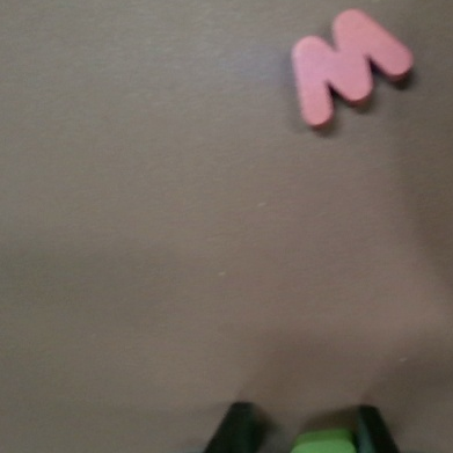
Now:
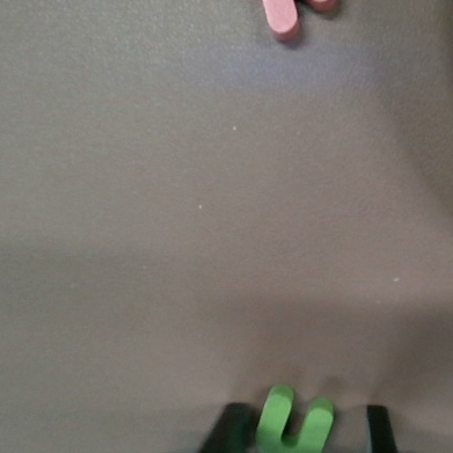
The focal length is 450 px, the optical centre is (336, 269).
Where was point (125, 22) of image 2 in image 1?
[171, 100]
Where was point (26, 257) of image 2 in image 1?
[54, 304]
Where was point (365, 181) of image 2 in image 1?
[381, 263]
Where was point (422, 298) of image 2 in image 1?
[426, 378]
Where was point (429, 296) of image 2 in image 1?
[433, 376]
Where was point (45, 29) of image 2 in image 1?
[98, 100]
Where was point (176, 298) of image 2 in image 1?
[191, 356]
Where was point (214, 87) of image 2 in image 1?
[247, 165]
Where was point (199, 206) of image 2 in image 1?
[222, 273]
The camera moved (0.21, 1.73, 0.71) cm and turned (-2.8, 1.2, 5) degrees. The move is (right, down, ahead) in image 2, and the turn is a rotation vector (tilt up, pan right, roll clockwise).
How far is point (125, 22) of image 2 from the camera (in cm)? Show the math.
Match in image 1: (171, 100)
Lens distortion: small
Corrected for the turn = (171, 100) rotated by (2.8, -1.2, -5) degrees = (141, 89)
Parallax in y = 89 - 22 = 67 px
Pixels from centre = 89 - 269 = -180 px
Depth = (focal length * move down - pixels from centre * move ahead) / parallax = (450 * 1.73 - (-180) * 0.71) / 67 = (778.5 - (-127.8)) / 67 = 906.3 / 67 = 13.5 cm
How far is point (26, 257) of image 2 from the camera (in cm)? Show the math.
Match in image 1: (54, 304)
Lens distortion: too large to triangulate
Depth by eye ≈ 14.6 cm
